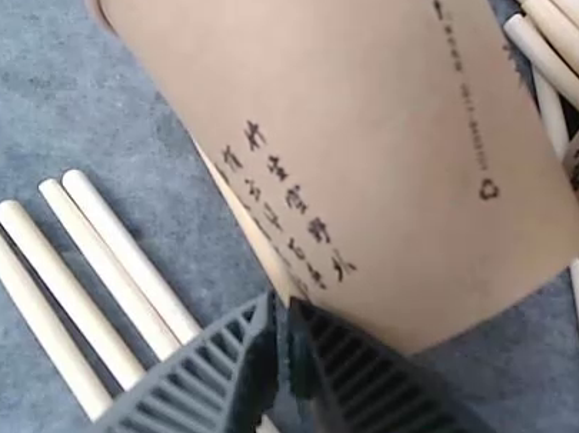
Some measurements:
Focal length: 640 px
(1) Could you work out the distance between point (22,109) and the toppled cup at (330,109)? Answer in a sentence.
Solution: The straight-line distance between point (22,109) and the toppled cup at (330,109) is 9.4 centimeters.
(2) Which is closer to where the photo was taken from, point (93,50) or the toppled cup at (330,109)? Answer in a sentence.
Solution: Point (93,50) and the toppled cup at (330,109) differ in depth, and the closer of them is the toppled cup at (330,109).
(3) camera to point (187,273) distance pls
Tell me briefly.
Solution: Point (187,273) has a depth from the camera of 15.5 centimeters.
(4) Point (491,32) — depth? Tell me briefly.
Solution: The range from the camera to point (491,32) is 11.2 centimeters.
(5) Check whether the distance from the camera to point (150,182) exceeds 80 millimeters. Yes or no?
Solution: yes
